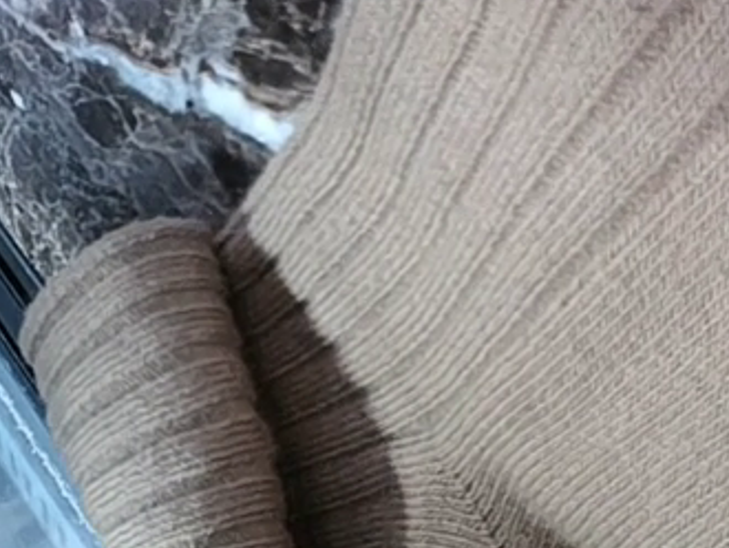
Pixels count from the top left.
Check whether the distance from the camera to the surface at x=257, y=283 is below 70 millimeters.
No

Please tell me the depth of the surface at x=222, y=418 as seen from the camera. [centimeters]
It's about 8.1 centimeters away.

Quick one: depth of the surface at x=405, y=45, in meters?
Estimated at 0.063 meters.

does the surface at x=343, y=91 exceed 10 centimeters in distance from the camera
No

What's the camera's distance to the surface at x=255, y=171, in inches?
Roughly 3.5 inches.

